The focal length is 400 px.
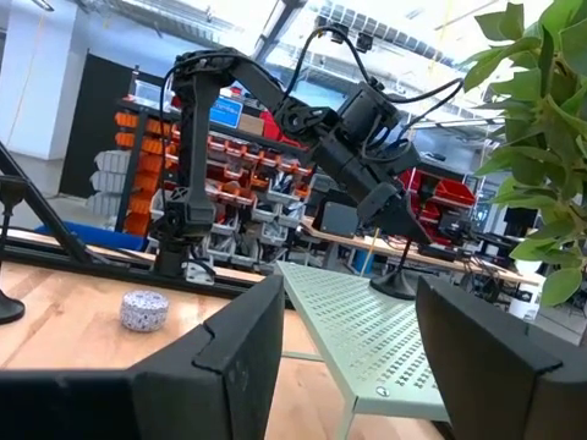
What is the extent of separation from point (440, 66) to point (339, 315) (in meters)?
4.54

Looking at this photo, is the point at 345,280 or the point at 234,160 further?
the point at 234,160

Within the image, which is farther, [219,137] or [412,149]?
[219,137]

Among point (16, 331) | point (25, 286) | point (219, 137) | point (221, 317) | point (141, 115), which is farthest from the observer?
point (141, 115)

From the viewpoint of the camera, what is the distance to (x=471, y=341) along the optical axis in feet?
0.24

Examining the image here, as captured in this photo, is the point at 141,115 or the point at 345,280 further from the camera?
the point at 141,115

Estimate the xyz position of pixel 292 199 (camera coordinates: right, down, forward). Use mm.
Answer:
(-1, -122, 2425)

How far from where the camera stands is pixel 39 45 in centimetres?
373.3

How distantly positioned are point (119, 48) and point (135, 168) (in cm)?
211.4

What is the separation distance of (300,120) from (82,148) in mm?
3437

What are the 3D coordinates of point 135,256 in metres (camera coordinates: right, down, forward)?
(-0.299, 0.069, 0.764)

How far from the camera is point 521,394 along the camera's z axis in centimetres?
6.0

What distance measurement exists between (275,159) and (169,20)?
2.75 meters

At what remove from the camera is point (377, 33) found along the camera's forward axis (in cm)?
397.3

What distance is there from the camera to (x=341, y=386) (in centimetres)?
27.7

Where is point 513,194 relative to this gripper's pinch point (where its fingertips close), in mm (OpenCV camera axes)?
(133, -36, 153)

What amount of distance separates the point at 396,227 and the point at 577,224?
0.29 meters

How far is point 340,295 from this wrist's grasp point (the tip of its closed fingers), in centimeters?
37.6

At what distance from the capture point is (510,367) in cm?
6.2

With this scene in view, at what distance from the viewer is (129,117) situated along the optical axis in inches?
105.37

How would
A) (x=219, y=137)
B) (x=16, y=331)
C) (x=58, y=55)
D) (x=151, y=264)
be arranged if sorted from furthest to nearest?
(x=58, y=55)
(x=219, y=137)
(x=151, y=264)
(x=16, y=331)

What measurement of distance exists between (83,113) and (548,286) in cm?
386.5

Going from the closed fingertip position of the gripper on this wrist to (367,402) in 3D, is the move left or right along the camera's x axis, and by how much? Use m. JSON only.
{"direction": "right", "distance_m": 0.034}

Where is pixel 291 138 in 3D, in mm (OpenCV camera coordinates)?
(-2, -121, 594)

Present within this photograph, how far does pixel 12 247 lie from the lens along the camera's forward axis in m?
0.66

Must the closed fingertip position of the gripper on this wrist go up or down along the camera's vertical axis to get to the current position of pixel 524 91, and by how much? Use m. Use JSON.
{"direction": "up", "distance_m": 0.094}

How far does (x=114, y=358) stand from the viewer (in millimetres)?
466
